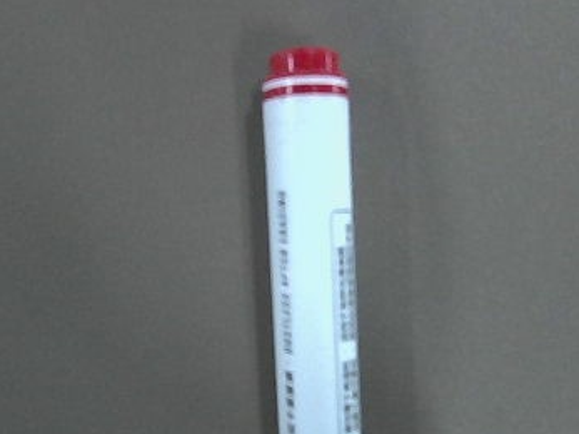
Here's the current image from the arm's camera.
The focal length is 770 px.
[INFO] depth of the spot at 167,102: 15.1cm.
[INFO] the spot at 166,286 z distance from camera: 15.0cm.
[INFO] depth at the spot at 239,122: 15.1cm.
[INFO] the spot at 37,89 z distance from camera: 14.9cm.
[INFO] dist the spot at 574,292 to the spot at 354,341: 4.8cm.
[INFO] measured distance the spot at 166,286 to the spot at 37,89: 4.5cm.
